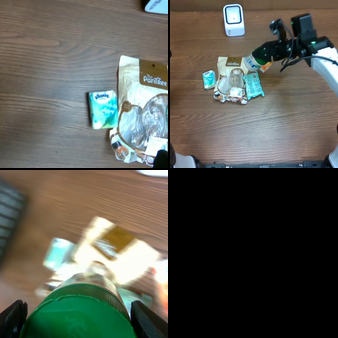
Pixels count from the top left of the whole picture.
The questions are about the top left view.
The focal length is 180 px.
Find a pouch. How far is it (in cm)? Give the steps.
Location: (151, 81)
Opposite edges: (138, 161), (152, 61)
Apparent size = sqrt((152 - 138)^2 + (161 - 61)^2) = 101 px
True size: about 22.1 cm
Distance = focal length * true size / apparent size = 180 * 22.1 / 101 = 39.4 cm
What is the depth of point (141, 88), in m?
0.374
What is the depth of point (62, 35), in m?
0.383
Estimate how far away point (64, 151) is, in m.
0.378
